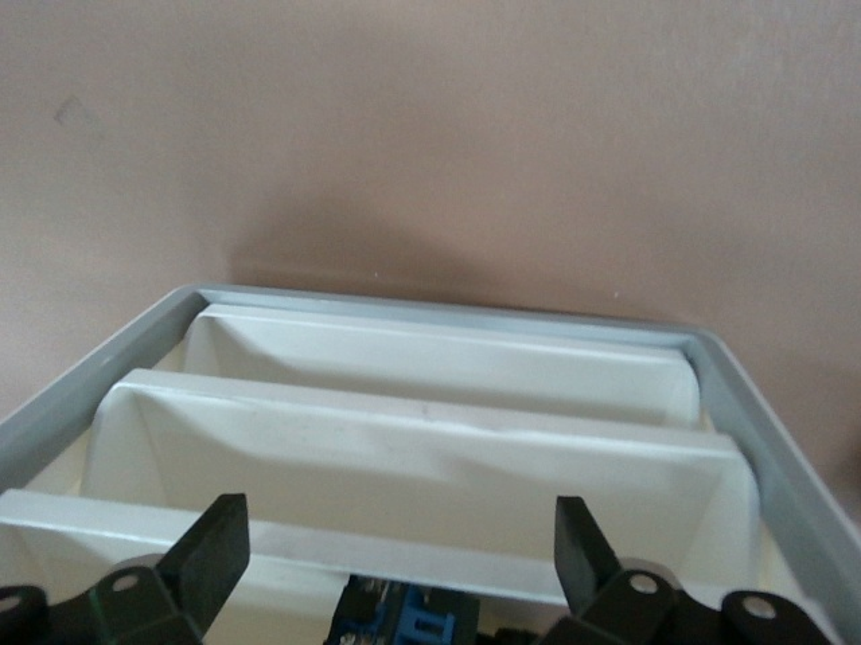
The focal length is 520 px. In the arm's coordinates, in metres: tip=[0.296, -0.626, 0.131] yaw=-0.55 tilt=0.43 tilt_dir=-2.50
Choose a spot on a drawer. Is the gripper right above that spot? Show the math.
Drawer: pixel (419, 450)
Spot straight below the gripper: (402, 525)
Offset right in the image ≈ -0.003 m
Offset up in the image ≈ -0.008 m (as if seen from straight overhead; perspective puts the point's pixel above the landing spot)
Image right, in the arm's axes = (cos(yaw), sin(yaw)) = (cos(-0.55), sin(-0.55)) = (0.853, -0.523)
Image up, in the arm's axes = (-sin(yaw), cos(yaw)) = (0.523, 0.853)
Move = offset right × image right + offset up × image up = -0.003 × (0.853, -0.523) + (-0.008) × (0.523, 0.853) = (-0.007, -0.005) m
New position = tip + move = (0.296, -0.626) + (-0.007, -0.005) = (0.289, -0.631) m
Length of the move = √((-0.007)² + (-0.005)²) = 0.009 m
Lined up (within 0.02 m)? 0.009 < 0.02, so yes
